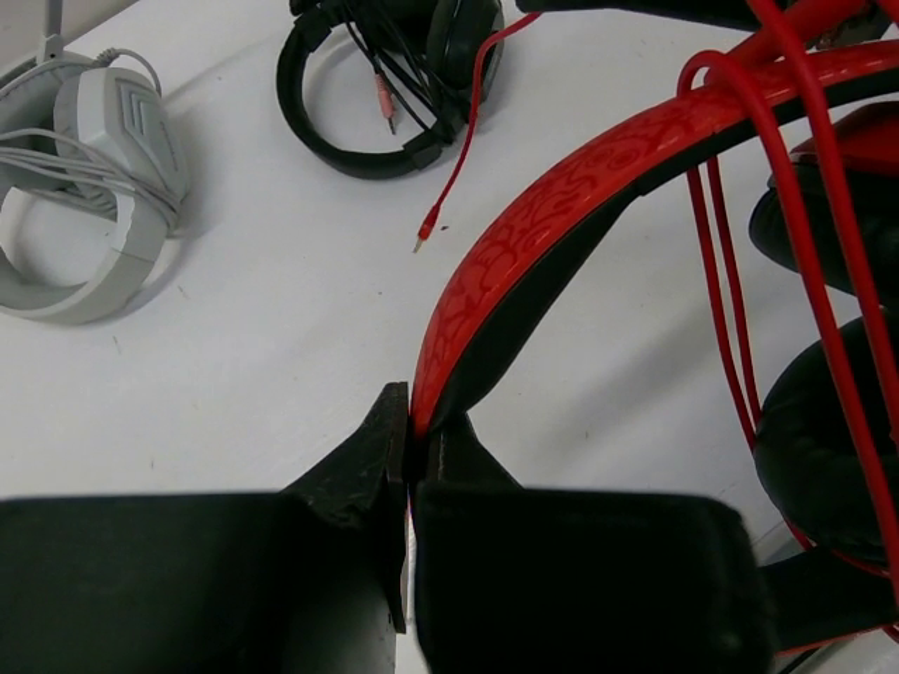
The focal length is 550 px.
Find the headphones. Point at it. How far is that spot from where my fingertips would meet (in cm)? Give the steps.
Where the fingertips would meet: at (427, 403), depth ≈ 14.9 cm
Headphones: at (438, 34), depth ≈ 39.0 cm
Ahead = object depth − fingertip depth = 39.0 − 14.9 = 24.1 cm
Right of the fingertips ≈ -0.2 cm
Down from the fingertips ≈ -23.6 cm
Total distance = √(ahead² + right² + down²) = √(24.1² + (-0.2)² + (-23.6)²) = 33.7 cm
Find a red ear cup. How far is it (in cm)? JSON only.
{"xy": [806, 459], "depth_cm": 16.2}
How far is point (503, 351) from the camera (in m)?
0.11
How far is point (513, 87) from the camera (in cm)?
45.1
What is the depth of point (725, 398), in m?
0.36
